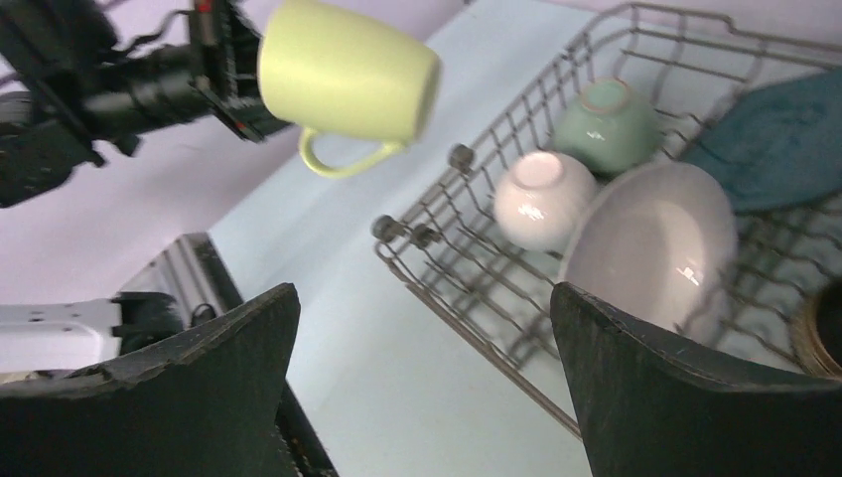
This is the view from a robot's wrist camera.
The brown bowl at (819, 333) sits 33.7 centimeters from the gripper's fingertips.
